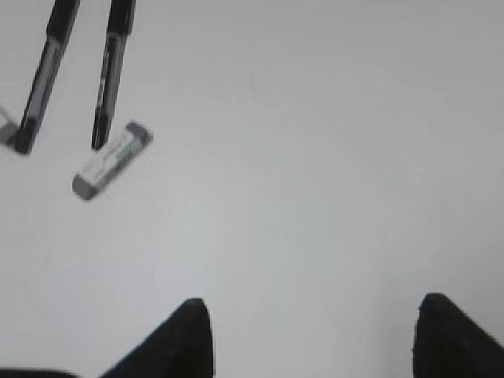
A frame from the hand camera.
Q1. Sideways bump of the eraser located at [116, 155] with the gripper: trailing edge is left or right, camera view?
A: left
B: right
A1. B

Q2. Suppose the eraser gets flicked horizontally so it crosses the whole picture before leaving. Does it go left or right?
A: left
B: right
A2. B

